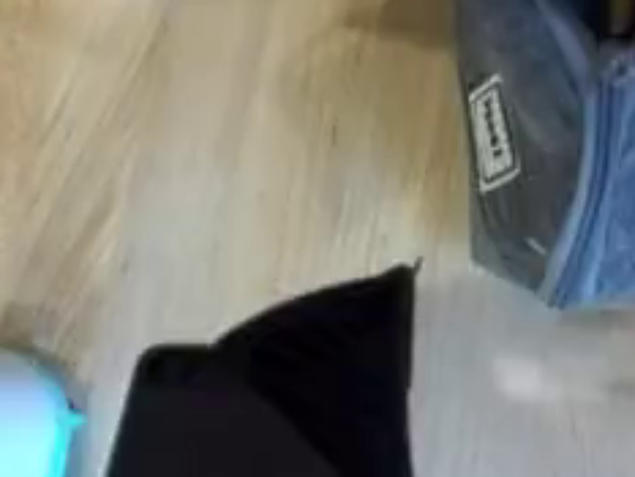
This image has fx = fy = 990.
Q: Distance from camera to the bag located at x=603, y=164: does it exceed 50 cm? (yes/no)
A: No
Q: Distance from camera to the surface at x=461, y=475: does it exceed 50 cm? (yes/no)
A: No
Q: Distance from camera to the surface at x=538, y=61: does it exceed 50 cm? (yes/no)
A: No
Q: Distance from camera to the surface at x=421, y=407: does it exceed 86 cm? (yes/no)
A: No
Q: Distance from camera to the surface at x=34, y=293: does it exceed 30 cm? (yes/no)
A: Yes
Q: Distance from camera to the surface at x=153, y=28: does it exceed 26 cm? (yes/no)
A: Yes
